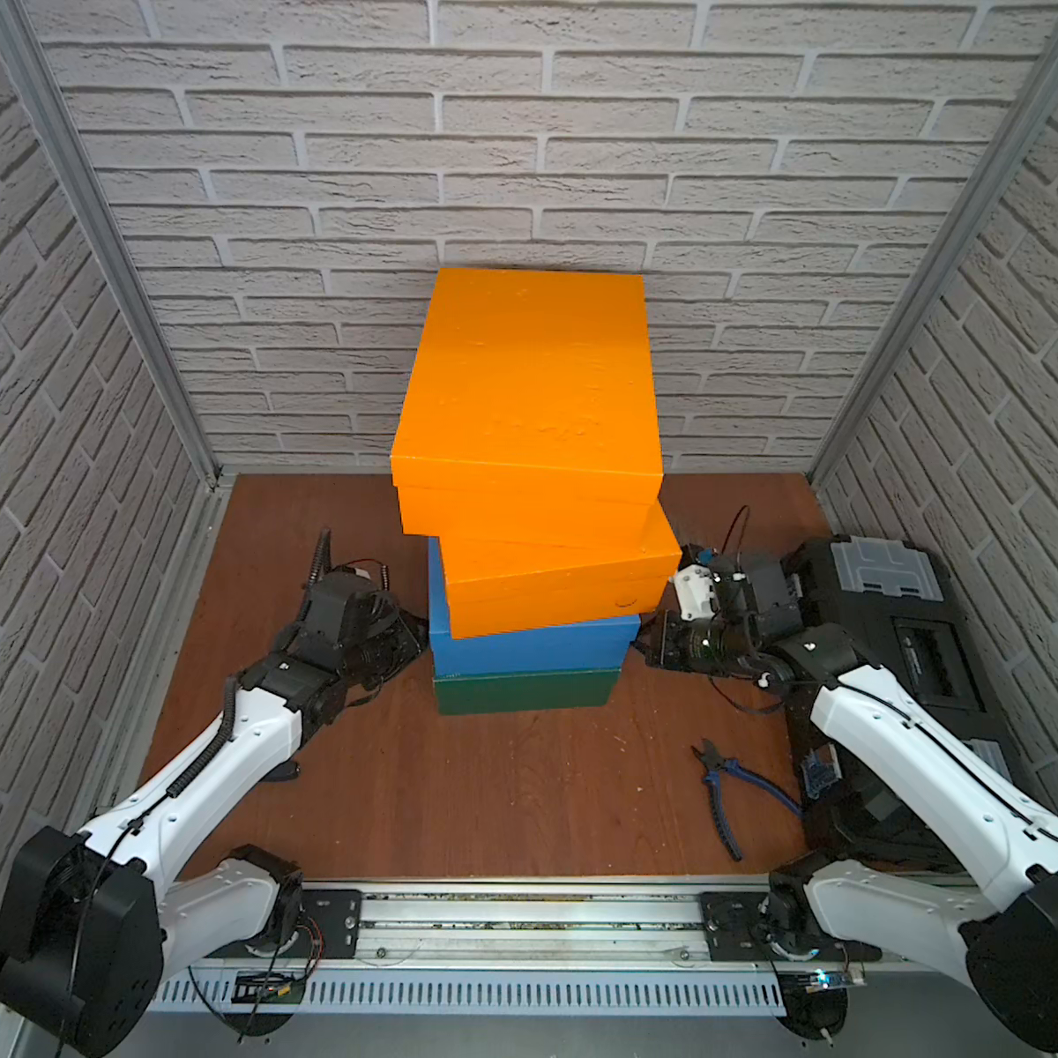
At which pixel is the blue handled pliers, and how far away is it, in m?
(715, 763), 0.872 m
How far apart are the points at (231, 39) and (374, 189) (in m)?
0.220
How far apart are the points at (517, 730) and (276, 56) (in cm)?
90.6
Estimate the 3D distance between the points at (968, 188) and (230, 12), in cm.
95.3
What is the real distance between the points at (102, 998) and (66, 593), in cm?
59.0
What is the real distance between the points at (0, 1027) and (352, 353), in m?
0.974
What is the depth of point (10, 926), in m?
0.411
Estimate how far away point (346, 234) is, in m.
0.918
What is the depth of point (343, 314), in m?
1.019
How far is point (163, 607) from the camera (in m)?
1.090
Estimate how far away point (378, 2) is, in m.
0.711
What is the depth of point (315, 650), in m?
0.638
